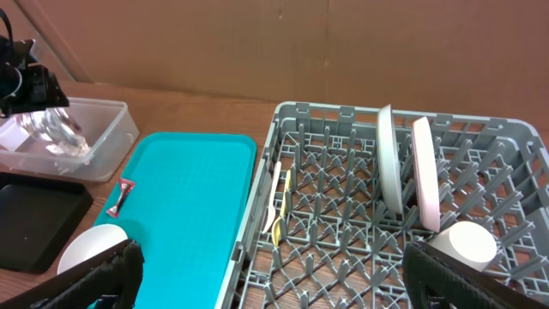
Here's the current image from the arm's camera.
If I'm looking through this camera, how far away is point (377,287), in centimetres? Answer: I'd say 44.7 centimetres.
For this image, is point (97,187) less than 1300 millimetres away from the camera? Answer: yes
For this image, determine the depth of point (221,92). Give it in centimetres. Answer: Somewhere near 80.1 centimetres.
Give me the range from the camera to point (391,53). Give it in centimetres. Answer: That's 58.2 centimetres.
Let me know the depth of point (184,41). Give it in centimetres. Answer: Looks like 70.6 centimetres.
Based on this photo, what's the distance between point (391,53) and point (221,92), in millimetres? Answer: About 453 millimetres, straight-line.
